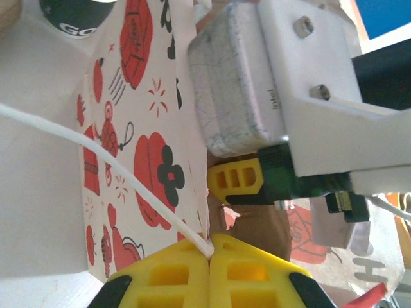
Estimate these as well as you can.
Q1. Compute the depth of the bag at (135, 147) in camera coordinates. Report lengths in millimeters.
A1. 134 mm.

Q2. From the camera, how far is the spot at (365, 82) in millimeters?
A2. 115 mm.

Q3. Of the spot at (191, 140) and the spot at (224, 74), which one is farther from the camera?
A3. The spot at (191, 140).

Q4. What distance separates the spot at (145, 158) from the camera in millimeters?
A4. 124 mm.

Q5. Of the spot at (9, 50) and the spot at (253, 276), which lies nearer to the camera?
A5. The spot at (253, 276).

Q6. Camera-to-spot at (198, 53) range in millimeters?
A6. 79 mm.

